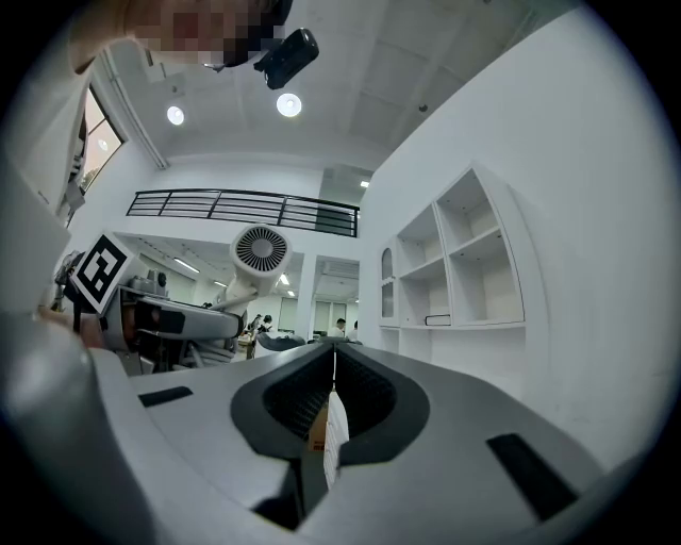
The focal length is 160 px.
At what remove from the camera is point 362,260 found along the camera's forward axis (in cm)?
277.4

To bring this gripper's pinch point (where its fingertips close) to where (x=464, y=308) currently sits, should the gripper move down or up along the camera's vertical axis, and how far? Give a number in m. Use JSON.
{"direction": "down", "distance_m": 0.132}

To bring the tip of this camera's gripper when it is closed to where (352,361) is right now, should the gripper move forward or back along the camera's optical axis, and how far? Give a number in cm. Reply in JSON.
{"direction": "back", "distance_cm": 2.2}

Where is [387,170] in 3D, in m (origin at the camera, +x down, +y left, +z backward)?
(-1.351, -0.697, -2.048)

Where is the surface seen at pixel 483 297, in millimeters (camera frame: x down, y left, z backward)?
(156, -698, -612)

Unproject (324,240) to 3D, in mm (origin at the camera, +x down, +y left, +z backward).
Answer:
(-468, 279, -2928)

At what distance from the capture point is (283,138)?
342.1 cm

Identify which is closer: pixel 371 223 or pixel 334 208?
pixel 371 223

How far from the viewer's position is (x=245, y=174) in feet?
11.58

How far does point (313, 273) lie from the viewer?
2701 mm

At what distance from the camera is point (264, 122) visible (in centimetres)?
300.2

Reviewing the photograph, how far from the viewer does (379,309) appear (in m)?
1.24

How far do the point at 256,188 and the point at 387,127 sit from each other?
3664 mm

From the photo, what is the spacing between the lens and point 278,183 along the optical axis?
3.63 meters

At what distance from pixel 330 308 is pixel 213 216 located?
4.88 metres

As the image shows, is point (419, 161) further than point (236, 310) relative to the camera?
Yes

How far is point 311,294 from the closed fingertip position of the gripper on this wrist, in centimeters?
255.5

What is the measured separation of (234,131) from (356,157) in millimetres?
3395

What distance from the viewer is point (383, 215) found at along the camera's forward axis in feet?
6.74

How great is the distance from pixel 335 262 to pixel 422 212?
2.39 m

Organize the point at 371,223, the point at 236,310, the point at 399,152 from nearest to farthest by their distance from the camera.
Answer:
1. the point at 236,310
2. the point at 399,152
3. the point at 371,223

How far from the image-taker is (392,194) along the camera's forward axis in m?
1.86

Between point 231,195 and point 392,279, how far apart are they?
3.85 metres

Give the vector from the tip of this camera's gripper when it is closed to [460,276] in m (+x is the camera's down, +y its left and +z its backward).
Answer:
(-0.004, -0.548, -0.510)

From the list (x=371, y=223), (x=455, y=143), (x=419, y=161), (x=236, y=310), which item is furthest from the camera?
(x=371, y=223)

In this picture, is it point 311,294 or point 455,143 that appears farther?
point 311,294

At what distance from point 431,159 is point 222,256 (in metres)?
4.85
